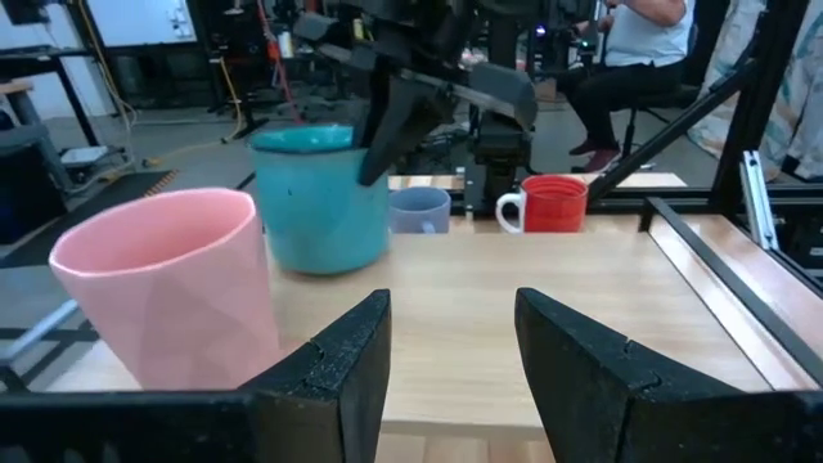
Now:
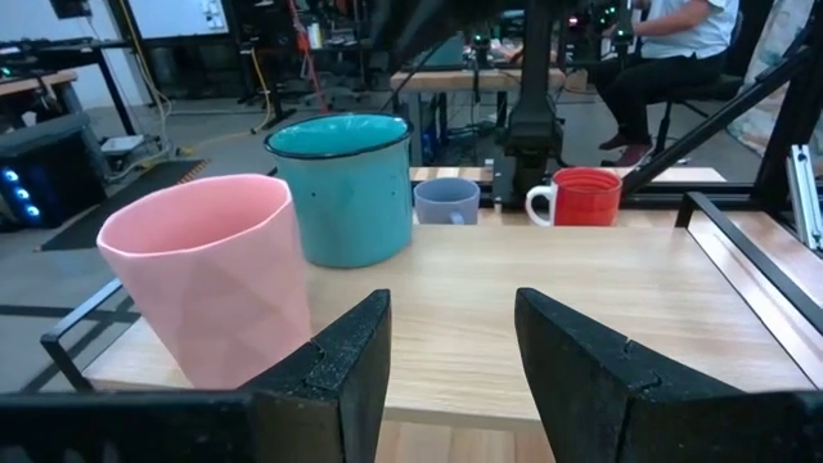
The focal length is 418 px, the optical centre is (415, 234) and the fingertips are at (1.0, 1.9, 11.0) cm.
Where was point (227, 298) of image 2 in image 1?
[191, 315]
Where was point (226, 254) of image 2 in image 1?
[189, 270]
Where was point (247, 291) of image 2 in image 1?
[211, 307]
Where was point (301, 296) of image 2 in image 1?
[269, 311]
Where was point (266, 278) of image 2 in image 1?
[231, 294]
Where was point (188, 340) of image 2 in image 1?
[149, 359]
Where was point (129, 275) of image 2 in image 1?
[85, 296]
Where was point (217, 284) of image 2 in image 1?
[180, 302]
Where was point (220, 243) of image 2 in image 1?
[183, 259]
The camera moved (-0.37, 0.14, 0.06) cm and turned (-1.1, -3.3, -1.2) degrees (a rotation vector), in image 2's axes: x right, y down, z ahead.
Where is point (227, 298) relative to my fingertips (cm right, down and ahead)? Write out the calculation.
Match in image 1: (191, 315)
Lens distortion: small
Corrected for the turn = (191, 315) rotated by (1.1, 3.3, 1.2) degrees = (220, 300)
Shift in x = 220 - 227 = -7 px, too small to triangulate
Depth ≈ 19.4 cm
Right of the camera = (x - centre x) × depth / focal length = (227 - 415) × 19.4 / 418 = -8.7 cm
Down from the camera = (y - centre y) × depth / focal length = (298 - 234) × 19.4 / 418 = 3.0 cm
Offset = (right, down, depth) - fingertips = (-8.7, 3.0, 19.4) - (1.0, 1.9, 11.0) = (-9.7, 1.1, 8.4) cm
Would closing now pinch that exact spot? no
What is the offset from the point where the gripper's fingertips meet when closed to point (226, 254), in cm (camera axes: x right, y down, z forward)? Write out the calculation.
Match in image 1: (189, 270)
Lens distortion: small
Corrected for the turn = (189, 270) rotated by (1.1, 3.3, 1.2) degrees = (219, 257)
Shift in x = 219 - 226 = -7 px, too small to triangulate
Depth ≈ 18.4 cm
Right of the camera = (x - centre x) × depth / focal length = (226 - 415) × 18.4 / 418 = -8.3 cm
Down from the camera = (y - centre y) × depth / focal length = (254 - 234) × 18.4 / 418 = 0.9 cm
Offset = (right, down, depth) - fingertips = (-8.3, 0.9, 18.4) - (1.0, 1.9, 11.0) = (-9.3, -1.0, 7.4) cm
Would closing now pinch that exact spot? no
